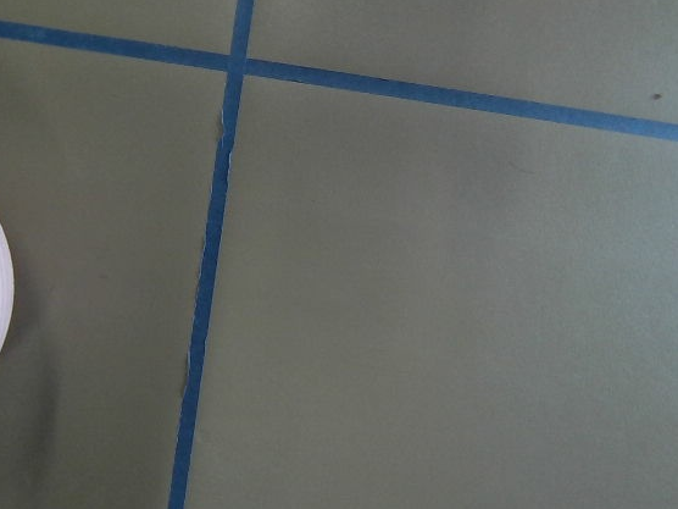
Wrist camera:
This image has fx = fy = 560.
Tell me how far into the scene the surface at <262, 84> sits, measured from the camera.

I'd say 34.3 centimeters.

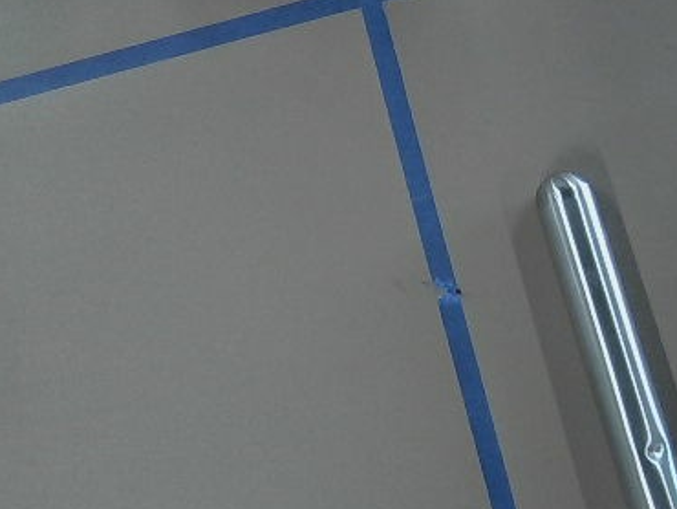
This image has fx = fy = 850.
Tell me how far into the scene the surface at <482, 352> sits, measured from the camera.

I'd say 36.4 centimeters.

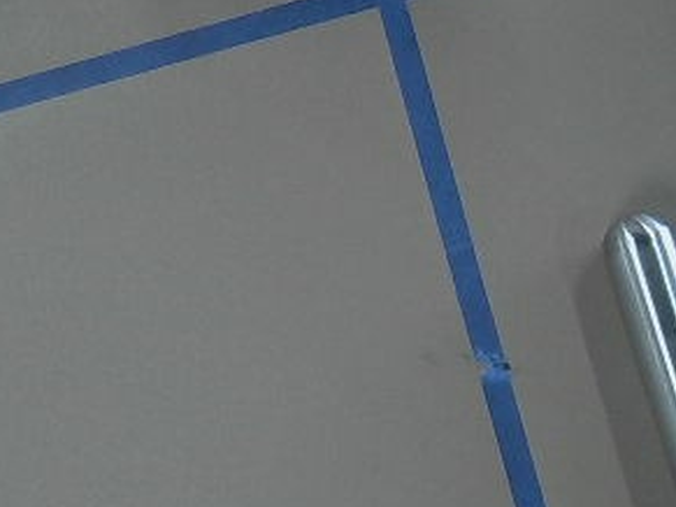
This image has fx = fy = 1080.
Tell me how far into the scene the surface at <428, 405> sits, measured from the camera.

I'd say 36.5 centimeters.

